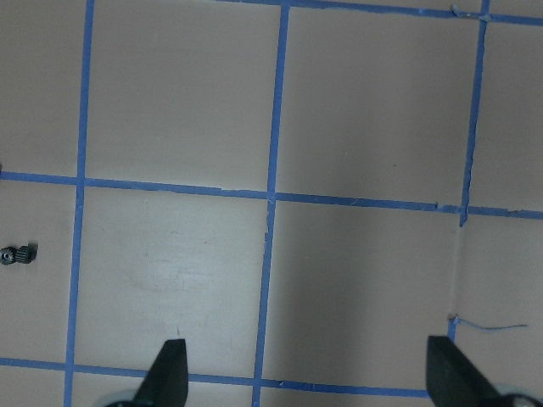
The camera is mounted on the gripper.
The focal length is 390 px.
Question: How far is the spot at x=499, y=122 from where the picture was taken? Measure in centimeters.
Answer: 49 cm.

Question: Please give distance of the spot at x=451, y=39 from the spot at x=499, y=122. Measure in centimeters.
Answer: 12 cm.

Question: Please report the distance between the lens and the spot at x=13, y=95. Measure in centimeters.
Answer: 49 cm.

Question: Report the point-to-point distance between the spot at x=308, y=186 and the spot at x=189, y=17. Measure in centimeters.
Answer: 26 cm.

